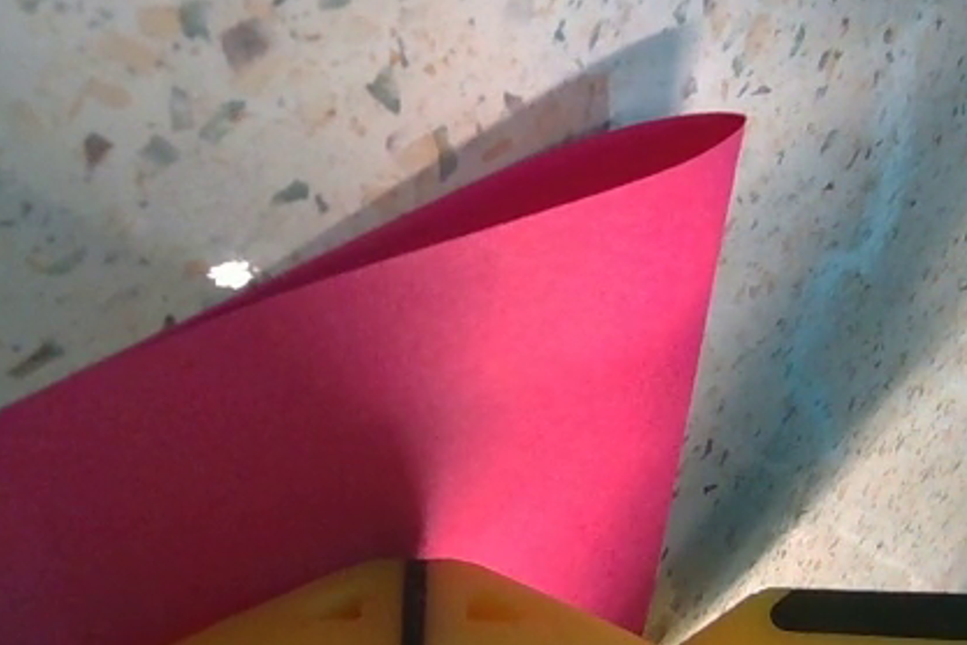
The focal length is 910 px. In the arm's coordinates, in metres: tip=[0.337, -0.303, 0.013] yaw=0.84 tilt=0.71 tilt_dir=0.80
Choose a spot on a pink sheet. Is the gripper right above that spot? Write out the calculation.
Pink sheet: at (464, 383)
Where the gripper would land: (397, 594)
Gap right in the image: about 0.006 m
Gap up in the image: about 0.027 m
Image right, in the arm's axes = (cos(yaw), sin(yaw)) = (cos(0.84), sin(0.84)) = (0.667, 0.745)
Image up, in the arm's axes = (-sin(yaw), cos(yaw)) = (-0.745, 0.667)
Move = gap right * image right + gap up * image up = 0.006 * (0.667, 0.745) + 0.027 * (-0.745, 0.667) = (-0.016, 0.022) m
Target = tip + move = (0.337, -0.303) + (-0.016, 0.022) = (0.321, -0.281) m
Length of the move = sqrt((-0.016)^2 + 0.022^2) = 0.027 m
Lined up (within 0.02 m)? 0.027 >= 0.02, so no
